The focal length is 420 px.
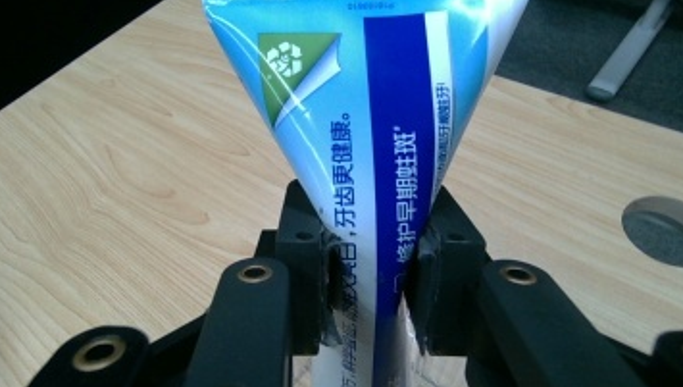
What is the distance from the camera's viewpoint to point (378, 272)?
84 mm

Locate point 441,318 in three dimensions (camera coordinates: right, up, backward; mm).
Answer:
(18, -23, -78)

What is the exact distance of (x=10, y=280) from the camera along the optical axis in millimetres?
290

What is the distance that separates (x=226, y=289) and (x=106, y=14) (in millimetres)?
678

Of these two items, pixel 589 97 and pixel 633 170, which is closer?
pixel 633 170

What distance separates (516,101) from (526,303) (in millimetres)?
303

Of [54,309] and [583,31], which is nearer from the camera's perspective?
[54,309]

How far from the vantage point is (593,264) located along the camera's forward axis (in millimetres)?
248

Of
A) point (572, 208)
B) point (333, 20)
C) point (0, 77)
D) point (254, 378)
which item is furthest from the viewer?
point (0, 77)

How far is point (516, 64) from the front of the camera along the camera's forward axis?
1.30 meters

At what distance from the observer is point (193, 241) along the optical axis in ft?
0.95

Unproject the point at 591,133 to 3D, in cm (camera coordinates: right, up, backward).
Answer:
(18.0, 4.3, -30.5)

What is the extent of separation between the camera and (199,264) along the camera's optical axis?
279 mm

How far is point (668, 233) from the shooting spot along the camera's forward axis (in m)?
0.27

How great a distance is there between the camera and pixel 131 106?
387 mm

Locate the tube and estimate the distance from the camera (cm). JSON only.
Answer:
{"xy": [374, 79], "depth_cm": 7.3}

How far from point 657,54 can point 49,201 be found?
1.54 metres
